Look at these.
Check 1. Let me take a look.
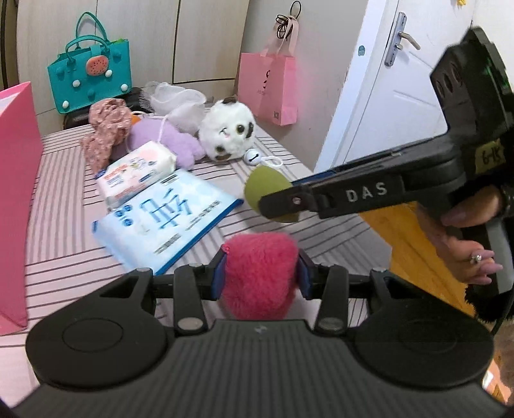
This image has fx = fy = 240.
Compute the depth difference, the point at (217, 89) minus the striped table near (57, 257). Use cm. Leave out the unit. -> 98.5
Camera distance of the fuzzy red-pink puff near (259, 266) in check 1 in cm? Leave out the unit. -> 12.8
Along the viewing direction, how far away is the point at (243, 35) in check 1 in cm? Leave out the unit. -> 100.8
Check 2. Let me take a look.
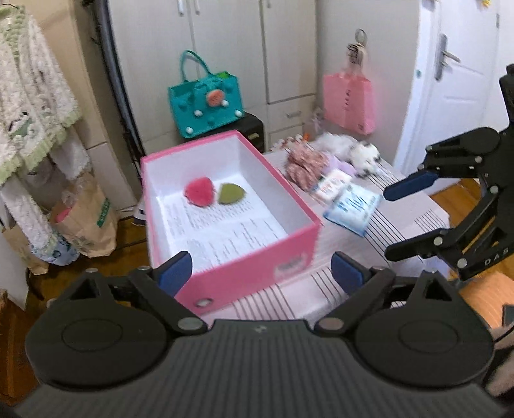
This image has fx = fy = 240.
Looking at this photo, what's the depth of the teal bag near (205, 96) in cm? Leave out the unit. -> 89.7
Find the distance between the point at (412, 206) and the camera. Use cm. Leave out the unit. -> 45.4
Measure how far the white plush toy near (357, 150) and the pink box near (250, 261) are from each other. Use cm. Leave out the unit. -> 38.1
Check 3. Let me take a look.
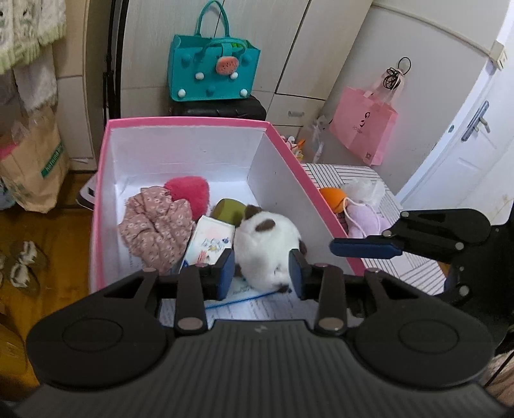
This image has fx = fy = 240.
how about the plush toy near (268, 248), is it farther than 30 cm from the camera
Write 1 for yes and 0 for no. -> 0
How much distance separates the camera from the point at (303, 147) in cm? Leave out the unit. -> 133.6
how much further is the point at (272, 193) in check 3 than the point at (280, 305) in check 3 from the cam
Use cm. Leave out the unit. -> 5.9
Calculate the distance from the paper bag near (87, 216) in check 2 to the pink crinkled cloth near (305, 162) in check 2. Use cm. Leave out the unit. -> 95.9
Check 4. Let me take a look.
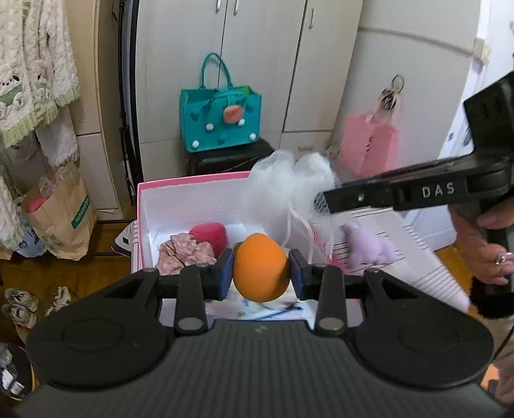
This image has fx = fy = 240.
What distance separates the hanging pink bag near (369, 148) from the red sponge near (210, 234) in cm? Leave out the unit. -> 92.4
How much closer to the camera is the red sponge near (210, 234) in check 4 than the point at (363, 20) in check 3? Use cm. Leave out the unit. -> 55.8
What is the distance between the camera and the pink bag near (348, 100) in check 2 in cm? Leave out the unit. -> 105.2
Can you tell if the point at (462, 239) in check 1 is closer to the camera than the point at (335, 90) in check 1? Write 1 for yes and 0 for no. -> 1
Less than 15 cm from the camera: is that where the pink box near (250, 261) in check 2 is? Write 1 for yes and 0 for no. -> 0
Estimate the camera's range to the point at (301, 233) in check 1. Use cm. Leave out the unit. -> 23.3
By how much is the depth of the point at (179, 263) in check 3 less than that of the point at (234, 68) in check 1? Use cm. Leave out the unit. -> 87.9
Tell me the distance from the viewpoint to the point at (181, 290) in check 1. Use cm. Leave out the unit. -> 8.1
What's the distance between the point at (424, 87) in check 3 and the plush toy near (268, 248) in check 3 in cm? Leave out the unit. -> 95.5
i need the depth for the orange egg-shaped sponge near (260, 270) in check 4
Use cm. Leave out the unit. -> 13.5
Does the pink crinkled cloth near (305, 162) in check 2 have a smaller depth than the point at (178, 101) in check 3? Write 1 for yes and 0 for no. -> 1
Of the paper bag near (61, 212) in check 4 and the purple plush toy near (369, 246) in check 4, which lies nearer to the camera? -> purple plush toy
